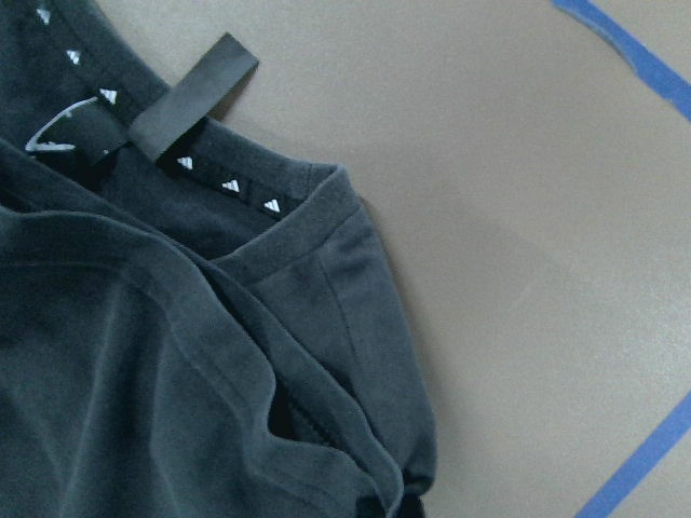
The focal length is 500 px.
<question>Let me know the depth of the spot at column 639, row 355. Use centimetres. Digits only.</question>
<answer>19.4</answer>
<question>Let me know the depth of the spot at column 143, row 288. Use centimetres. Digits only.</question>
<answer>19.0</answer>
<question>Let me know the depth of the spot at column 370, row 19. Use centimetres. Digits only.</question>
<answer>18.9</answer>
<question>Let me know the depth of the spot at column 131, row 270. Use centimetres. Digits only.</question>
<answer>18.9</answer>
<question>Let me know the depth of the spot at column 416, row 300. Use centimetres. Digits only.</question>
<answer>19.6</answer>
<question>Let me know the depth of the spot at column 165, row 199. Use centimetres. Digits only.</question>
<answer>19.3</answer>
